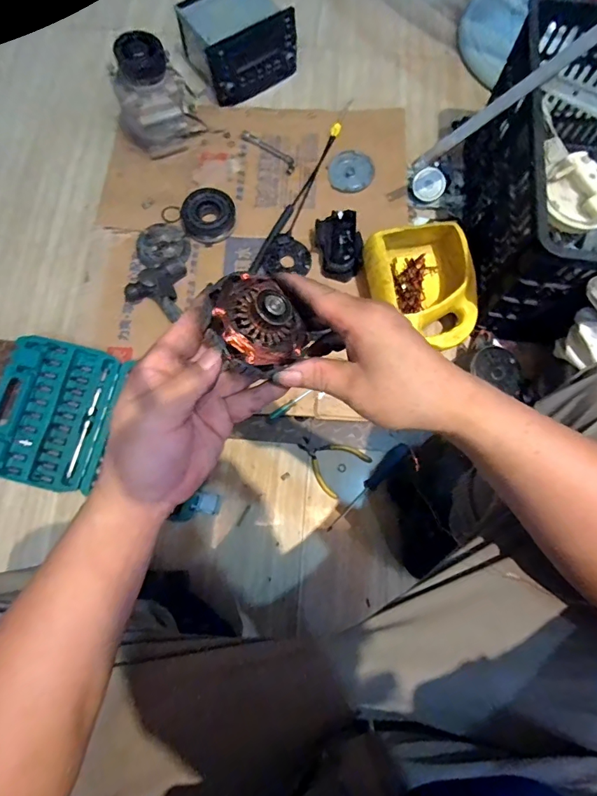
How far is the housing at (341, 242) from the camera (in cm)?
84.7
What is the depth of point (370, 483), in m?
0.752
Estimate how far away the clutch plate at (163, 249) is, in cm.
87.4
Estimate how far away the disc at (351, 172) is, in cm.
93.0
